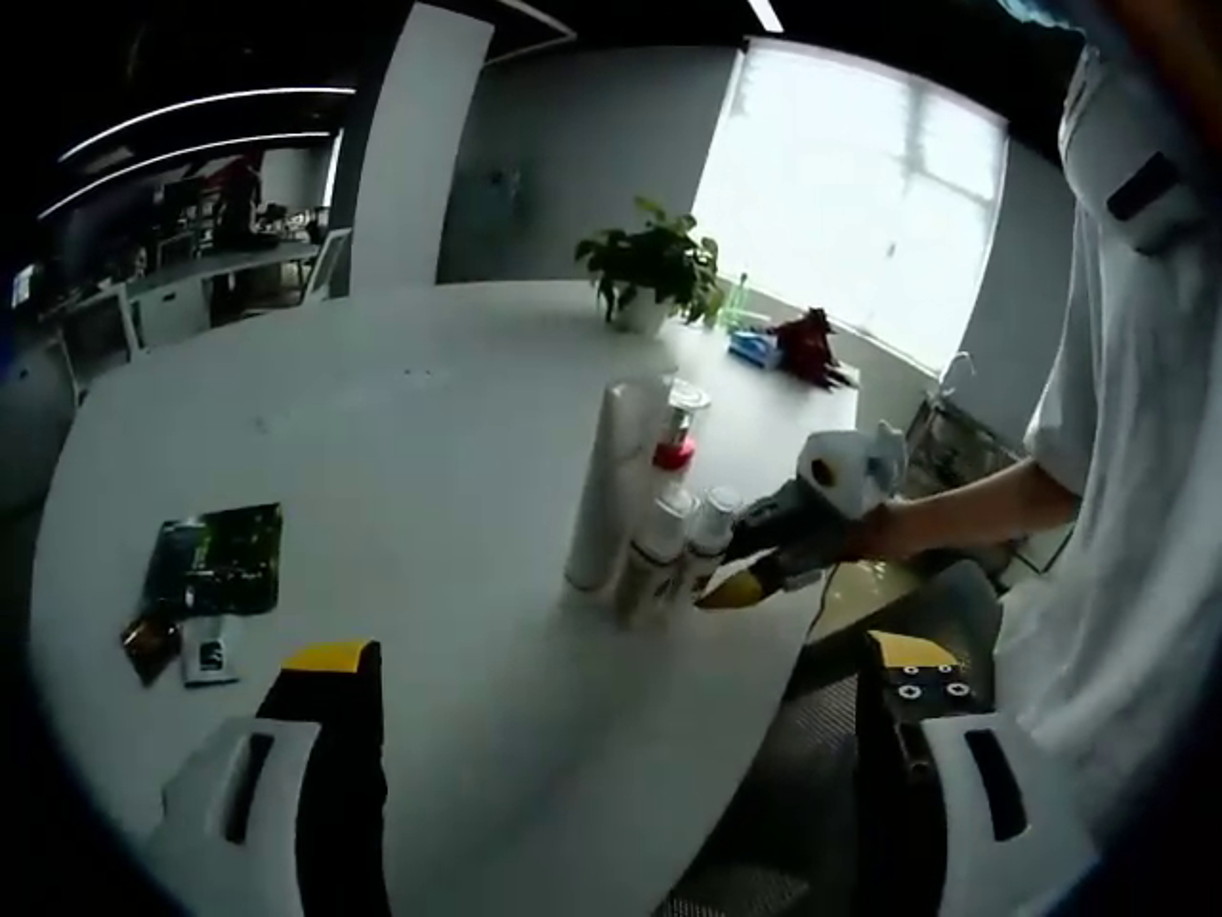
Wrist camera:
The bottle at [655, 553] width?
3.4 cm wide.
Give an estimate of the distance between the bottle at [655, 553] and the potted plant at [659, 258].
Roughly 83.6 cm in a straight line.
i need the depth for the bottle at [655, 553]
The camera is 24.1 cm from the bottle at [655, 553].
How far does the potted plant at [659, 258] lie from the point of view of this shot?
The potted plant at [659, 258] sits about 88.1 cm away.
